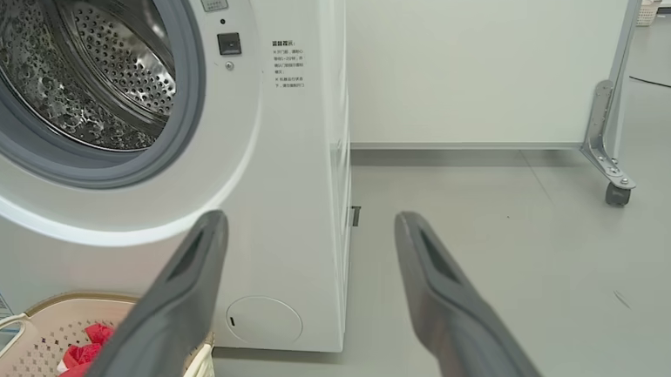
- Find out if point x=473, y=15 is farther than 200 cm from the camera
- nope
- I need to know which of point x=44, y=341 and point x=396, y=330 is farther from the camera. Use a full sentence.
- Comparing point x=44, y=341 with point x=396, y=330, the object at greater depth is point x=396, y=330.
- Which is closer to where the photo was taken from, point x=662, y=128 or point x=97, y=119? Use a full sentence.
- Out of point x=662, y=128 and point x=97, y=119, closest to the camera is point x=97, y=119.
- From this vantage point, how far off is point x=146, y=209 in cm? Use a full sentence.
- The picture puts point x=146, y=209 at a depth of 49 cm.
